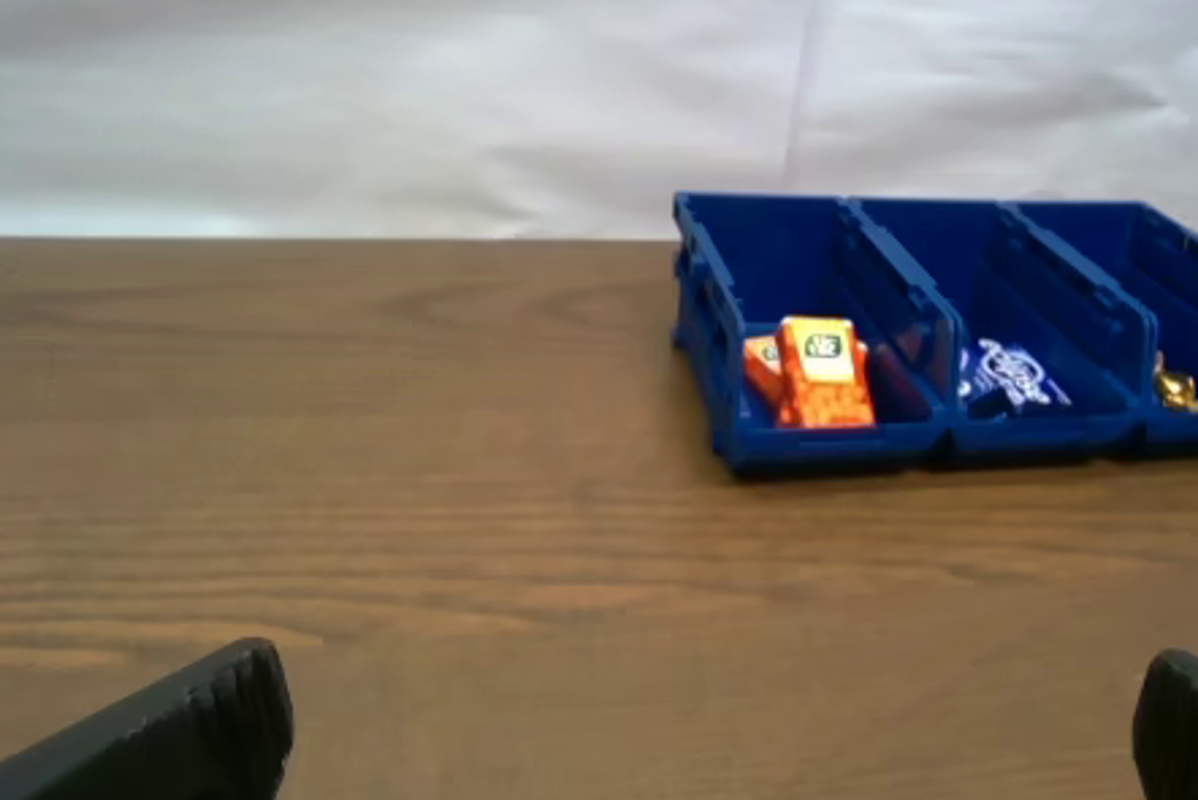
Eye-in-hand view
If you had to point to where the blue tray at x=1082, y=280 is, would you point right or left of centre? Right
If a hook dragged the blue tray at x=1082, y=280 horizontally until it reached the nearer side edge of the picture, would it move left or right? Right
